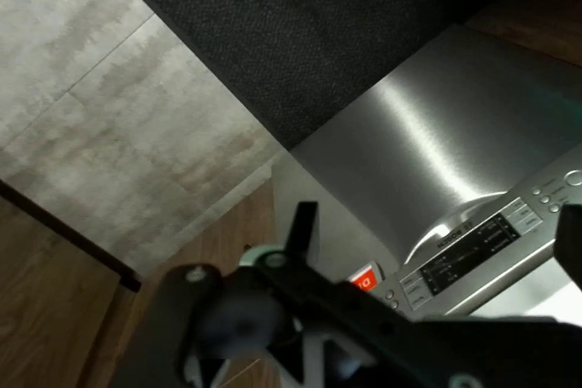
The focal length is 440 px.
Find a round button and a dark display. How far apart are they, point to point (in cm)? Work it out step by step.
Round button: pixel (574, 177), depth ≈ 50.5 cm
Dark display: pixel (493, 236), depth ≈ 51.4 cm
Gap in the image plane ≈ 11.2 cm
Depth gap = 51.4 − 50.5 = 0.9 cm
Straight-line distance = √(gap in the image plane² + depth gap²) = √(11.2² + 0.9²) = 11.2 cm
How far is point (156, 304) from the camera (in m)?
0.10
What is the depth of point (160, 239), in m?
1.28
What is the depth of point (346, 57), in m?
1.15
